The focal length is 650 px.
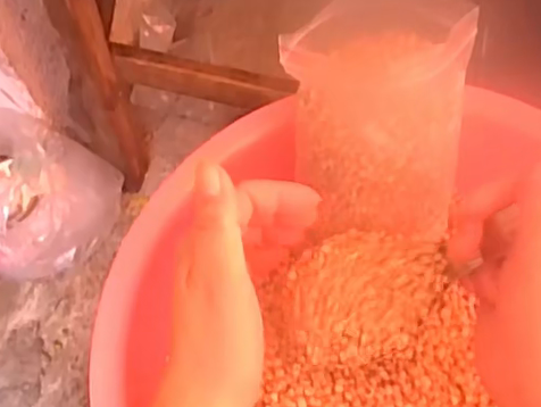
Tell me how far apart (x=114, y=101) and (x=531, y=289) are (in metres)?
0.665

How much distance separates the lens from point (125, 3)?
1026mm

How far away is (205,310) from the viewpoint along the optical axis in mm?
282

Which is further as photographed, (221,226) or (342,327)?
(342,327)

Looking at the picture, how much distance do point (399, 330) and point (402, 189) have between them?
0.077m

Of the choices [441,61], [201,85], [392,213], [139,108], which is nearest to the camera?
[441,61]

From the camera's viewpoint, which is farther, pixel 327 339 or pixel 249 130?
pixel 249 130

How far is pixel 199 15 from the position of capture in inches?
44.68

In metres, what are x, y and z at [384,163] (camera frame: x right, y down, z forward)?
(0.060, -0.021, 0.340)

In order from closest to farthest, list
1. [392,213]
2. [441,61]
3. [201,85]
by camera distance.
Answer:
1. [441,61]
2. [392,213]
3. [201,85]

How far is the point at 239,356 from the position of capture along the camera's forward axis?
283mm

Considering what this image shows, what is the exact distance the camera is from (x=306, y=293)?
13.78 inches

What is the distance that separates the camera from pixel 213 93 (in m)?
0.818

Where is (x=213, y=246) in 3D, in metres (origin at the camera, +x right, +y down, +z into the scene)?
(-0.025, 0.019, 0.288)

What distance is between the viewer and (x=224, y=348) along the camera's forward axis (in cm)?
28.0

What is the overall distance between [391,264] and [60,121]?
0.663m

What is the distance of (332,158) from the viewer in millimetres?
353

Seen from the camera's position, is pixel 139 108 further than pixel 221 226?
Yes

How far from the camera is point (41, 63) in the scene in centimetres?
83.5

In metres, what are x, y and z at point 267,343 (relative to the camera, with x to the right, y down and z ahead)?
(-0.002, 0.082, 0.382)

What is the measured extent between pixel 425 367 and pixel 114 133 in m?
0.608

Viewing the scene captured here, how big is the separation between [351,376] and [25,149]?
0.612 metres

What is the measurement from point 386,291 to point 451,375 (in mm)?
95
